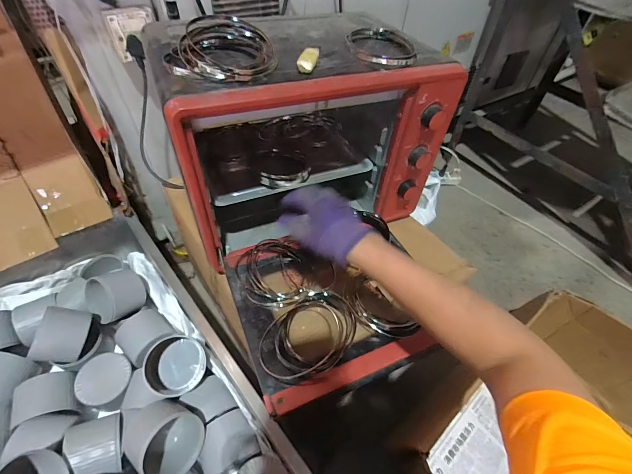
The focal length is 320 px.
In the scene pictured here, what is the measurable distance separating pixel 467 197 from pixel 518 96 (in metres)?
0.759

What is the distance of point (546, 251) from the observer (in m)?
1.088

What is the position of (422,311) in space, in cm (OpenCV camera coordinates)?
(11.2, 7.9, 33.4)

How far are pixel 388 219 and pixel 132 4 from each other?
25.80 inches

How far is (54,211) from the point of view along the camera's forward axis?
79.2 cm

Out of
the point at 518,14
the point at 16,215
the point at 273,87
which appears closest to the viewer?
the point at 273,87

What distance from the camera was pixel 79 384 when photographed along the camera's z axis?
0.647 meters

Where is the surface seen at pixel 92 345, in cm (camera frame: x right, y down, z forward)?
(-47.8, 23.2, 68.1)

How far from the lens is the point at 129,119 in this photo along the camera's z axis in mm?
750

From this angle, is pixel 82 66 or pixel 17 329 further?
pixel 17 329

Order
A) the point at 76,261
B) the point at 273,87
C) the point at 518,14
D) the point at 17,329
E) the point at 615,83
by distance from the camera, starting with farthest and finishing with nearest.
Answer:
the point at 615,83, the point at 518,14, the point at 76,261, the point at 17,329, the point at 273,87

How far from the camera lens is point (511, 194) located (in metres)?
1.228

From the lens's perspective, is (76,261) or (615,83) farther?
(615,83)

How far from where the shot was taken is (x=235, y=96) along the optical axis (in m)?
0.377

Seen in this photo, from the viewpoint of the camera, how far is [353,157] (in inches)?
25.20

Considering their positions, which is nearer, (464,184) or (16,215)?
(16,215)

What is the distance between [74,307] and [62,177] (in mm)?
336

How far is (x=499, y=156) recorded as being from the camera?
4.765 ft

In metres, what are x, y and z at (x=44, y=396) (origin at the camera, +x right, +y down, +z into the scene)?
(-0.536, 0.316, 0.628)

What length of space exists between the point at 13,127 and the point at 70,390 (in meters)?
0.663

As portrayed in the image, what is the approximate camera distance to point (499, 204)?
1256mm

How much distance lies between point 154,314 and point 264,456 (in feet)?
1.311

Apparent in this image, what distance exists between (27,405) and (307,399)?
0.591 meters
